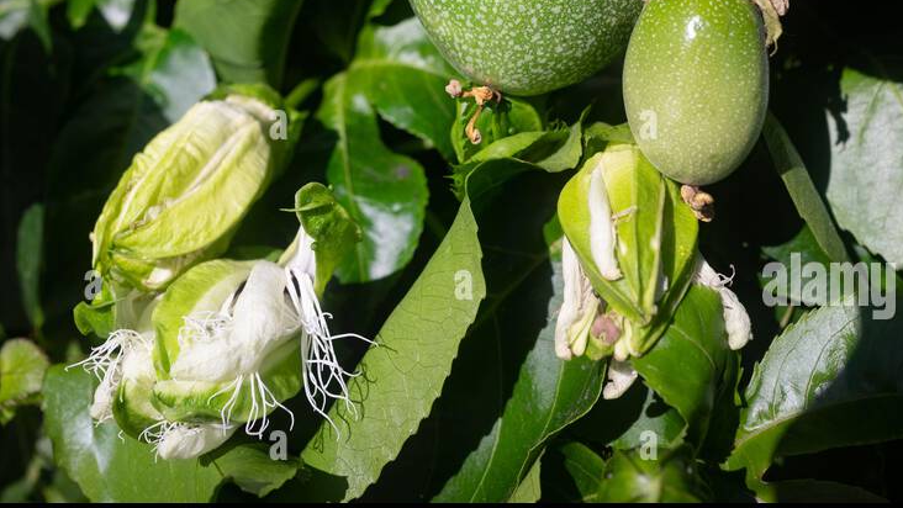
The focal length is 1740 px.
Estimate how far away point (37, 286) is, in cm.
33.2
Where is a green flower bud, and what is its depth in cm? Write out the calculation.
Pixel: (231, 344)
Edge pixels: (122, 430), (357, 232)
Size in the image = √((357 - 122)² + (430 - 232)²) = 307 px
Real size ≈ 5.0 cm
Distance from the camera = focal length · real size / size in the image = 1740 · 5.0 / 307 = 28.3 cm
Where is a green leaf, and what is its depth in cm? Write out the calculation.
Pixel: (406, 365)
Edge pixels: (342, 477), (470, 205)
Size in the image = √((470 - 342)² + (477 - 205)²) = 301 px
Real size ≈ 5.0 cm
Distance from the camera = focal length · real size / size in the image = 1740 · 5.0 / 301 = 28.9 cm
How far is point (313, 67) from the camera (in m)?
0.345
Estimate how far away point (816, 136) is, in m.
0.311
